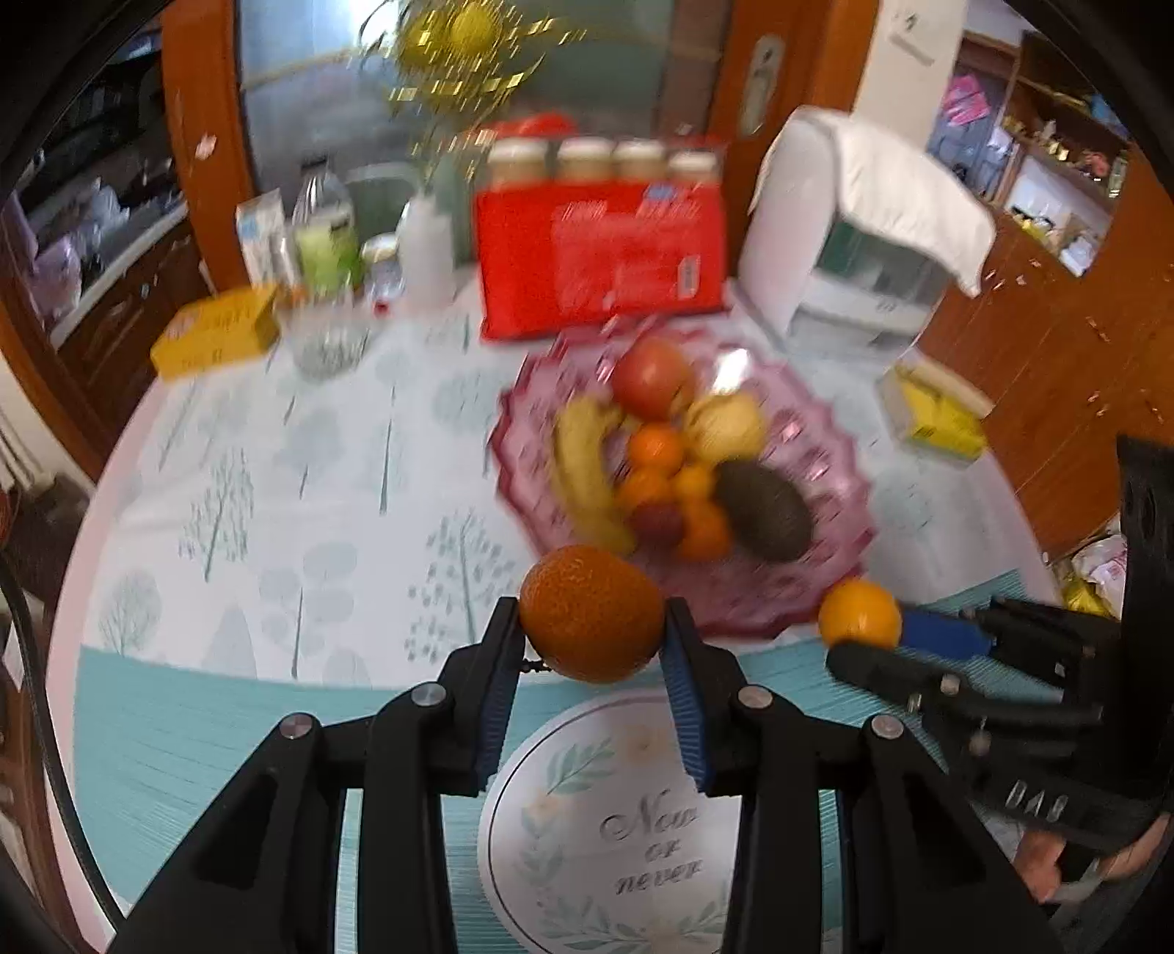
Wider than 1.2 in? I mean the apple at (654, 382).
Yes.

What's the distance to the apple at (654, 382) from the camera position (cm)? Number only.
32.3

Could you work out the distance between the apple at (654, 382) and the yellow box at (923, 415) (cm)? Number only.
33.3

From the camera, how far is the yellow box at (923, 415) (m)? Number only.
0.393

